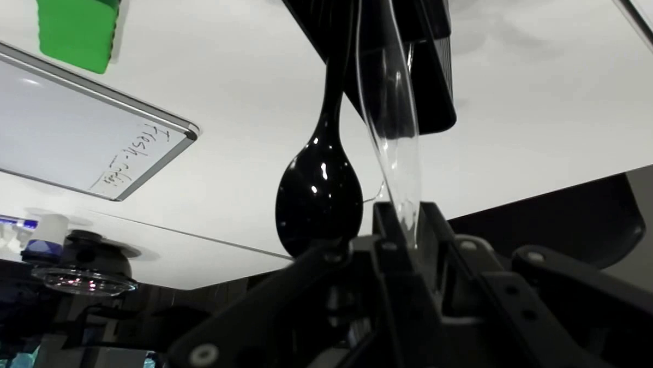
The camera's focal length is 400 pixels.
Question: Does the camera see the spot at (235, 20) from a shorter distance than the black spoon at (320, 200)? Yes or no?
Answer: no

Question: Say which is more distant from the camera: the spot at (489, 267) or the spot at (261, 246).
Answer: the spot at (261, 246)

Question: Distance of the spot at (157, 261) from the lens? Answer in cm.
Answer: 127.7 centimeters

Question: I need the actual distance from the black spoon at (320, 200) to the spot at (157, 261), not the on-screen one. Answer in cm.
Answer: 120.1 centimeters

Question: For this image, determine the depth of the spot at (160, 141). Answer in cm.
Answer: 53.7 centimeters

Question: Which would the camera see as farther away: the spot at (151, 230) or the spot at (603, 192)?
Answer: the spot at (151, 230)

